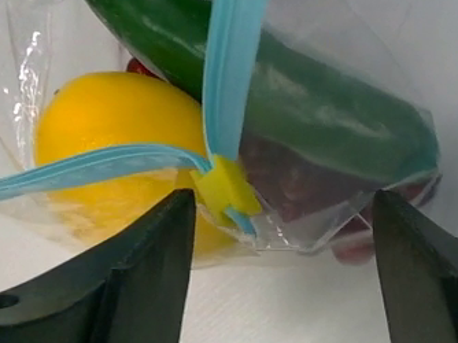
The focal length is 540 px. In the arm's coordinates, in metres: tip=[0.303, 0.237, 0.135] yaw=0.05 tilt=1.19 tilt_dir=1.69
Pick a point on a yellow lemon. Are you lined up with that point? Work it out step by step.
Yellow lemon: pixel (100, 110)
Where the gripper would land, going straight down: (302, 224)
Gap right in the image ≈ -0.066 m
Gap up in the image ≈ 0.037 m
Image right, in the arm's axes = (cos(yaw), sin(yaw)) = (cos(0.05), sin(0.05)) = (0.999, 0.050)
Image up, in the arm's axes = (-sin(yaw), cos(yaw)) = (-0.050, 0.999)
Move = gap right × image right + gap up × image up = -0.066 × (0.999, 0.050) + 0.037 × (-0.050, 0.999) = (-0.068, 0.034) m
New position = tip + move = (0.303, 0.237) + (-0.068, 0.034) = (0.235, 0.271) m
Length of the move = √((-0.068)² + 0.034²) = 0.076 m
Lined up (within 0.02 m)? 0.076 ≥ 0.02, so no
